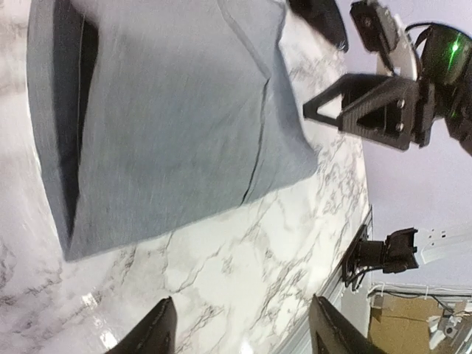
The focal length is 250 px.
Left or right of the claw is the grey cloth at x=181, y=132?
left
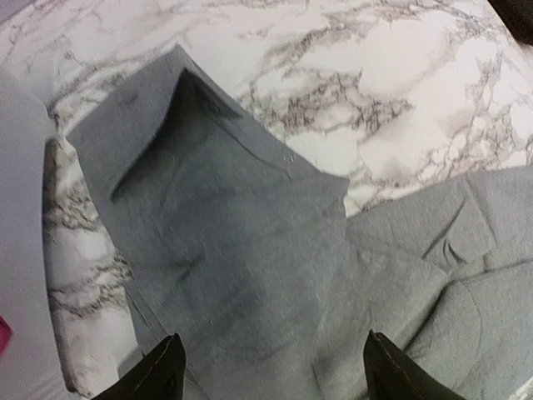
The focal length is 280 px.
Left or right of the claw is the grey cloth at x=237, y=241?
left
